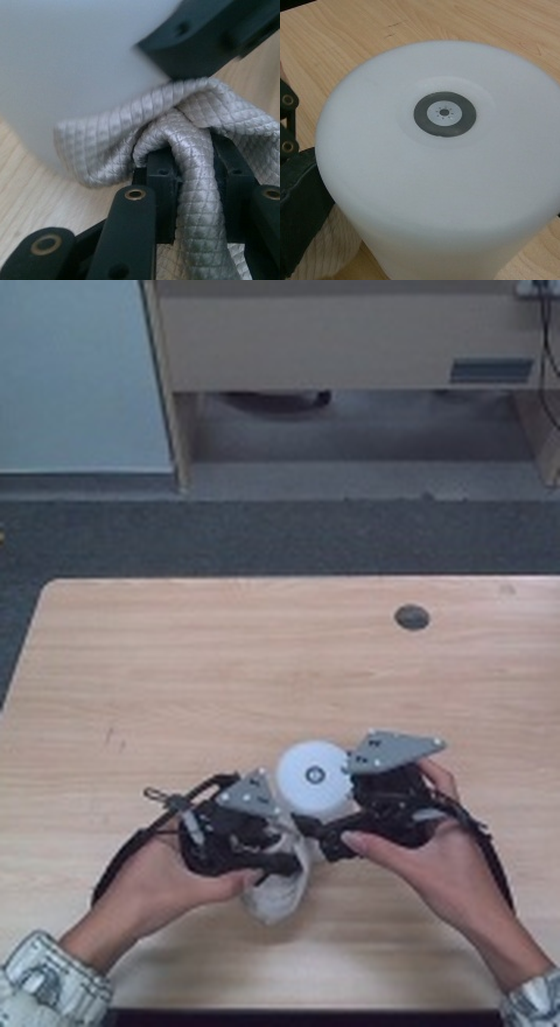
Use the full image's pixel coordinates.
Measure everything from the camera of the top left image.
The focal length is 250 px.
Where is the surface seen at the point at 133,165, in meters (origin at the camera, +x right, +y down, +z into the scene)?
(-0.002, 0.010, 0.100)

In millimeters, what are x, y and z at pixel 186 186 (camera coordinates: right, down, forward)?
(15, 15, 80)

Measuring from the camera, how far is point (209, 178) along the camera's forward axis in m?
0.078

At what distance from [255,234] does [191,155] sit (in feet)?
0.097

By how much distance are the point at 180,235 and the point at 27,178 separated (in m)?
0.103

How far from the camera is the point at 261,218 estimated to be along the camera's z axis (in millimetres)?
60

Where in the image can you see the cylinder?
(50, 70)

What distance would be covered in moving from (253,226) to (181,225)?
0.071ft

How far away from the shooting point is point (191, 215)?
76 mm

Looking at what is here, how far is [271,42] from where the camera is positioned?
20.9 centimetres

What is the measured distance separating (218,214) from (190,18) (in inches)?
2.20

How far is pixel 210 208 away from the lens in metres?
0.075

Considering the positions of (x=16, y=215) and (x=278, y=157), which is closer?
(x=278, y=157)

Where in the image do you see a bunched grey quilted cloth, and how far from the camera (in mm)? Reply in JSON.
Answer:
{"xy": [190, 117], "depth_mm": 92}

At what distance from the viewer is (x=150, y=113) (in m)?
0.086

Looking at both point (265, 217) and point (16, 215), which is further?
point (16, 215)

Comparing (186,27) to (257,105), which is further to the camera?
(257,105)

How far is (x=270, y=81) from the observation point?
0.629 ft

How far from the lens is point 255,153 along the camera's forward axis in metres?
0.095
